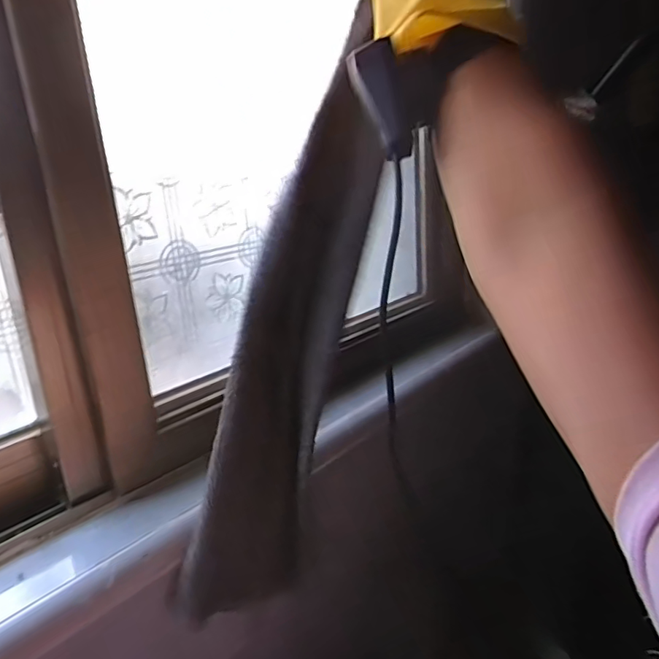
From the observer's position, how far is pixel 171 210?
0.378 meters

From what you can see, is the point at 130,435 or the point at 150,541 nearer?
the point at 150,541

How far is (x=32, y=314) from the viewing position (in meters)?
0.304

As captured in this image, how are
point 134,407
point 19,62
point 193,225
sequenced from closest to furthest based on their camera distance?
point 19,62, point 134,407, point 193,225

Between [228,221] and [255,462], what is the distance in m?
0.198

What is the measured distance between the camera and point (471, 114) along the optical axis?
0.298 meters

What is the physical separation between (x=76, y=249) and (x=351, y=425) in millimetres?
267

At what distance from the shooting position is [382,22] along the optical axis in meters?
0.384

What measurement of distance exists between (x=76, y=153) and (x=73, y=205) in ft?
0.101

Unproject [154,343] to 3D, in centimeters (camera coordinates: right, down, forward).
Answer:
(-13.5, 1.1, 38.2)

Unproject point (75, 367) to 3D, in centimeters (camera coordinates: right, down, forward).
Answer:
(-17.0, 2.5, 33.0)

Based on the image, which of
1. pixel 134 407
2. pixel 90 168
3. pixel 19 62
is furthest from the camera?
pixel 134 407

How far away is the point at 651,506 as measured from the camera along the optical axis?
0.645 feet

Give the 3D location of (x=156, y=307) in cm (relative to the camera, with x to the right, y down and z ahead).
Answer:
(-13.2, -1.7, 37.9)

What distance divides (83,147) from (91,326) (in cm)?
11.1

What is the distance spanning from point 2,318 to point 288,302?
0.196 m

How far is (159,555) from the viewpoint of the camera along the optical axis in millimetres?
313

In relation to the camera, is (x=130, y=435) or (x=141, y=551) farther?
(x=130, y=435)

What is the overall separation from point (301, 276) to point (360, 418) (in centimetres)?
14.8

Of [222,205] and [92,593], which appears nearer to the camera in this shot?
[92,593]

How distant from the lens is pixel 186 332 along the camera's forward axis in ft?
1.325

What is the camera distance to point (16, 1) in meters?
0.262

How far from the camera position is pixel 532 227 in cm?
26.0
